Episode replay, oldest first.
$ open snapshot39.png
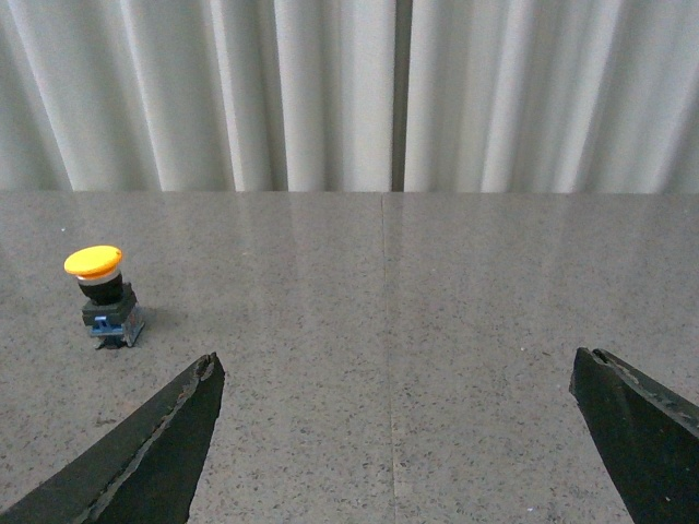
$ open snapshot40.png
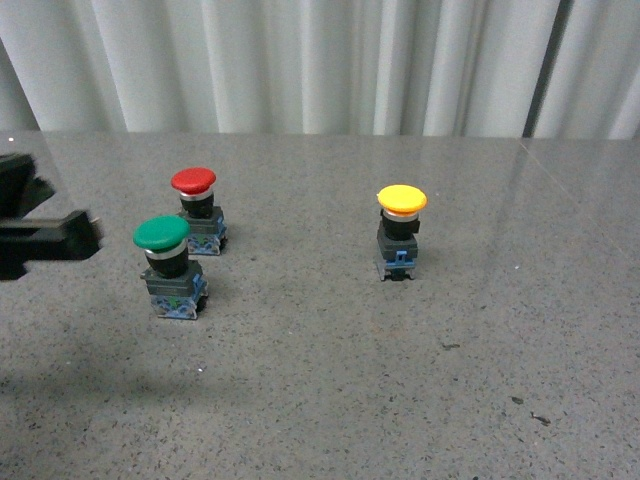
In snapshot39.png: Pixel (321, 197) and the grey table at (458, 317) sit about 32 cm from each other.
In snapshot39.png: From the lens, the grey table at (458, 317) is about 39 cm away.
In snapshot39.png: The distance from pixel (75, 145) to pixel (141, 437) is 69 cm.
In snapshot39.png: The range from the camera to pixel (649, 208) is 60 cm.
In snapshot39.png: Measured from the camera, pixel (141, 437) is 7 cm away.
